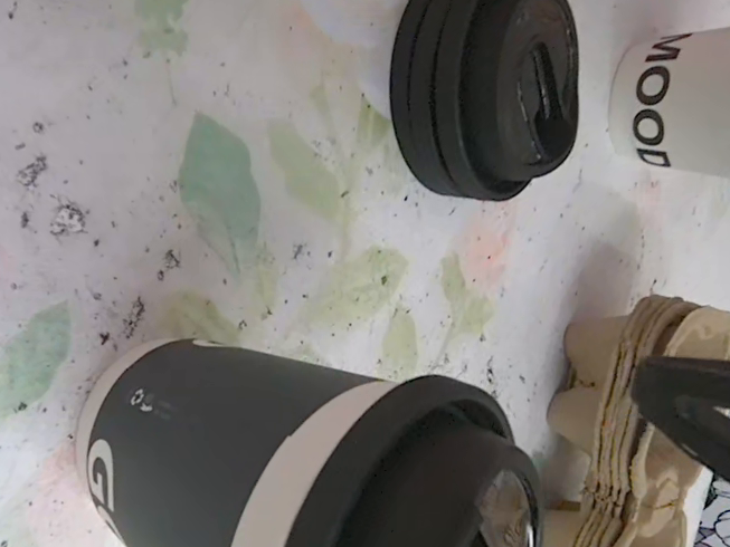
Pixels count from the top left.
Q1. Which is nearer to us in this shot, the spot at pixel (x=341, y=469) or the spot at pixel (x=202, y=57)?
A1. spot at pixel (x=341, y=469)

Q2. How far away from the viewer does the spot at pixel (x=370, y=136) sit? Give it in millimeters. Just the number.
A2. 304

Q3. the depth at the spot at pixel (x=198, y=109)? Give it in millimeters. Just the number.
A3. 245

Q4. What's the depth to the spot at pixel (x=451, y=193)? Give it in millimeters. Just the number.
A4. 327

